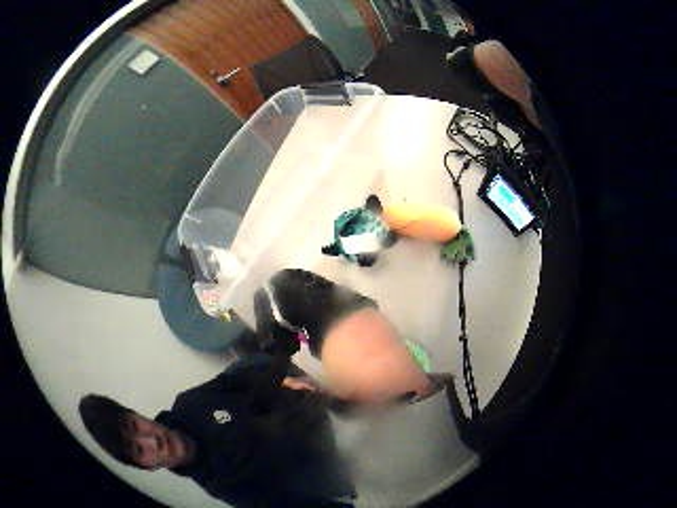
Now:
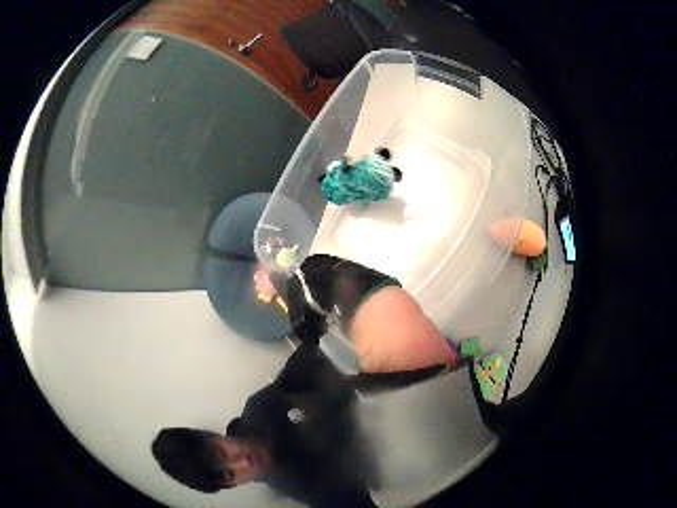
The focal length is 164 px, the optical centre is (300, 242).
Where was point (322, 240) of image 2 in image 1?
[241, 237]
